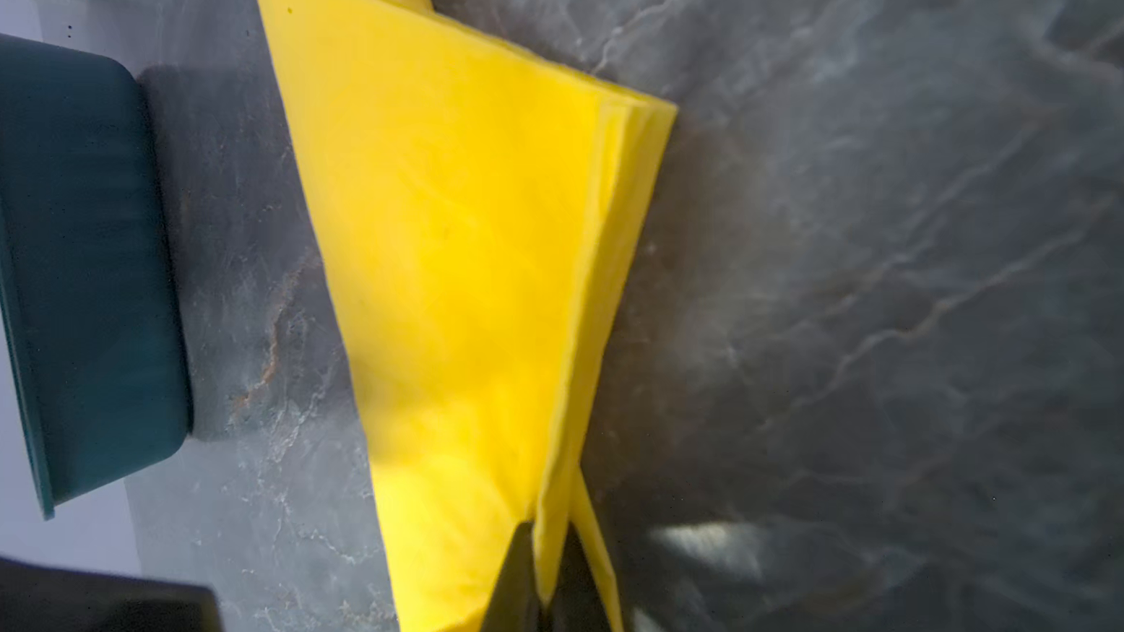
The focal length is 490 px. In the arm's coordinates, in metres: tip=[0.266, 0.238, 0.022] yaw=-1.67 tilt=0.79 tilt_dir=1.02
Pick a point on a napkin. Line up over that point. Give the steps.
Napkin: at (475, 161)
Spot straight below the gripper: (568, 523)
Offset right in the picture ≈ -0.016 m
Offset up in the picture ≈ 0.069 m
Picture right, in the arm's axes = (cos(yaw), sin(yaw)) = (cos(-1.67), sin(-1.67)) = (-0.099, -0.995)
Picture up, in the arm's axes = (-sin(yaw), cos(yaw)) = (0.995, -0.099)
Move = offset right · picture right + offset up · picture up = -0.016 · (-0.099, -0.995) + 0.069 · (0.995, -0.099) = (0.070, 0.009) m
Target = tip + move = (0.266, 0.238) + (0.070, 0.009) = (0.336, 0.247) m
Distance to move = √(0.070² + 0.009²) = 0.071 m
Lined up before the move (within 0.02 m)? 0.071 ≥ 0.02, so no
